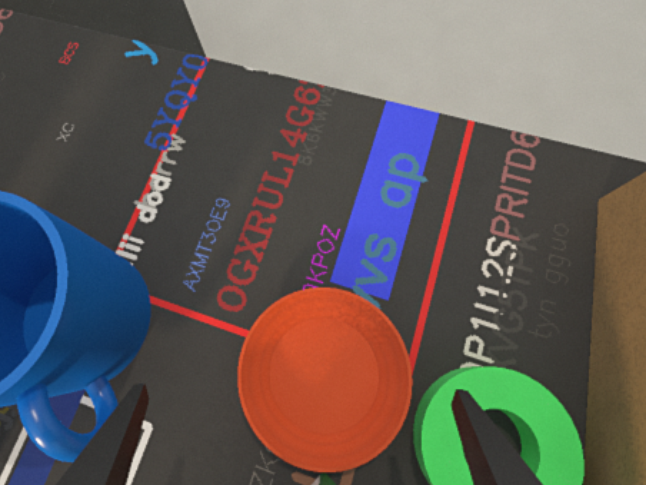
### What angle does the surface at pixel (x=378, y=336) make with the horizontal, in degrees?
44

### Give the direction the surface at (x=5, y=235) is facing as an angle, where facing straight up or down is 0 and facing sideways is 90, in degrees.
88

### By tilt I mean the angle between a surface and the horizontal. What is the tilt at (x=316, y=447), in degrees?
44

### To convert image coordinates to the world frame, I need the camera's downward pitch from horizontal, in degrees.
75

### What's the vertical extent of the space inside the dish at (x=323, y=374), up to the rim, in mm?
13

